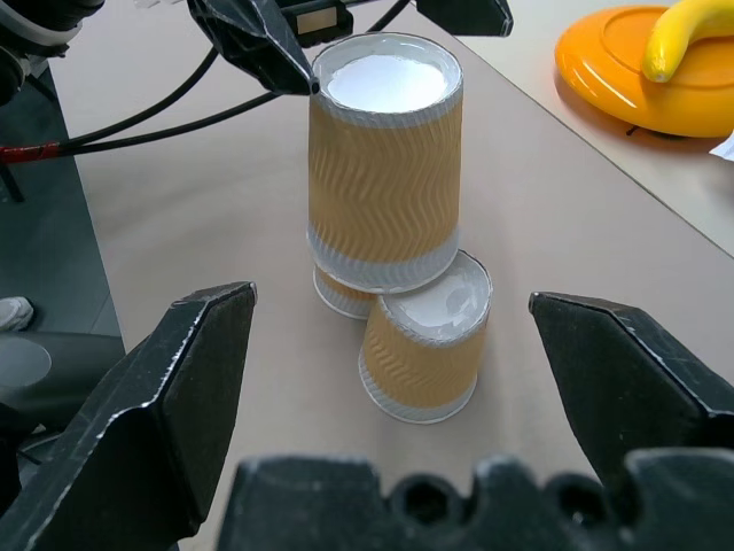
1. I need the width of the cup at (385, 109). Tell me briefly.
Close to 59 millimetres.
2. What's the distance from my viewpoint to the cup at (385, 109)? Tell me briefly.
I'd estimate 147 millimetres.
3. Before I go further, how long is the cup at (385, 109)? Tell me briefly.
About 103 millimetres.
